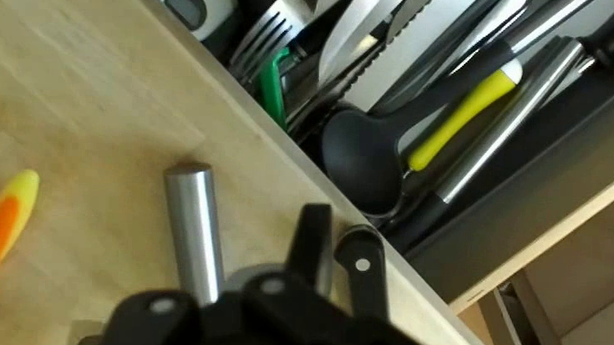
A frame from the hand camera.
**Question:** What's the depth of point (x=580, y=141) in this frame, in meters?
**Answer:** 0.448 m.

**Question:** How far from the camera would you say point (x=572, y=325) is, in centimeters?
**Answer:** 105.4 cm.

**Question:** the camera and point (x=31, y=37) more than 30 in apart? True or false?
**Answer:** False.

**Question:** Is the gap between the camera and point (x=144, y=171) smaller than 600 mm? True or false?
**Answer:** True.

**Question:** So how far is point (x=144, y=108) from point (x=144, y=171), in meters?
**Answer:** 0.032 m.

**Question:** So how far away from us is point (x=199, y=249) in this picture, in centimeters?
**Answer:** 30.6 cm.

